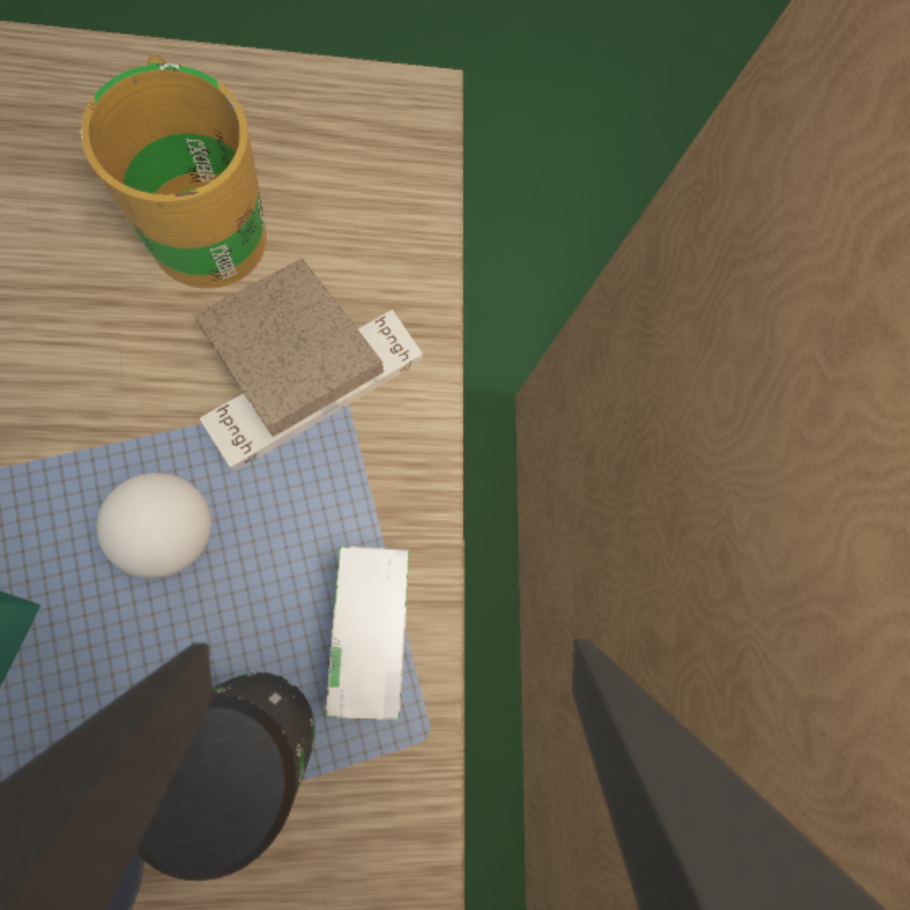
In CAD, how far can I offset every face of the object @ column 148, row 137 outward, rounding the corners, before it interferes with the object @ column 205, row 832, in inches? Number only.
9.3
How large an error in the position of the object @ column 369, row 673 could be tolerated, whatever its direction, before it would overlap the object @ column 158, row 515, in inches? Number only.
2.9
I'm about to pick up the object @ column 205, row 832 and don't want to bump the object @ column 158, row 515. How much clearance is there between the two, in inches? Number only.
2.5
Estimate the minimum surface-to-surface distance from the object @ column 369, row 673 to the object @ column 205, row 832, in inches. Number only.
0.4
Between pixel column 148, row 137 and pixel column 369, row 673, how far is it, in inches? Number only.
12.8
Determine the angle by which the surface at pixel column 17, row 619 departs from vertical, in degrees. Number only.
0
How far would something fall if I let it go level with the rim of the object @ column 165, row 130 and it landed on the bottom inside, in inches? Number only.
3.7
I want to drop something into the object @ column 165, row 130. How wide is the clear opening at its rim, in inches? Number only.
2.9
